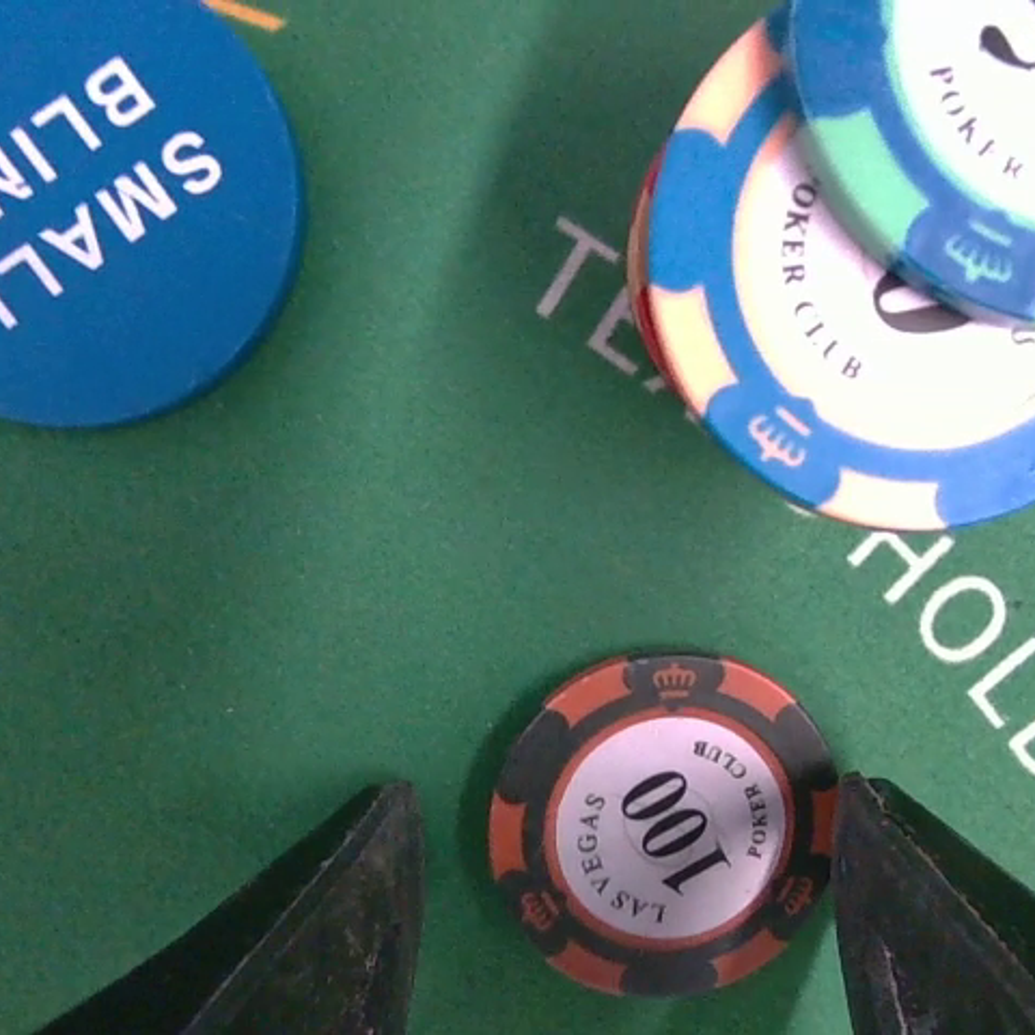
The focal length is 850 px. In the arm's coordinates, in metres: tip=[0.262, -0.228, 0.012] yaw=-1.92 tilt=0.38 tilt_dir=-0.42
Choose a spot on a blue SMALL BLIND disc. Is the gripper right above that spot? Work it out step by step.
Blue SMALL BLIND disc: pixel (87, 195)
Spot straight below the gripper: (628, 832)
Offset right in the image: about -0.055 m
Offset up in the image: about 0.070 m
Image right, in the arm's axes = (cos(yaw), sin(yaw)) = (cos(-1.92), sin(-1.92)) = (-0.342, -0.940)
Image up, in the arm's axes = (-sin(yaw), cos(yaw)) = (0.940, -0.342)
Move = offset right * image right + offset up * image up = -0.055 * (-0.342, -0.940) + 0.070 * (0.940, -0.342) = (0.085, 0.028) m
New position = tip + move = (0.262, -0.228) + (0.085, 0.028) = (0.347, -0.200) m
Distance to move = sqrt(0.085^2 + 0.028^2) = 0.089 m
Lined up (within 0.02 m)? 0.089 >= 0.02, so no
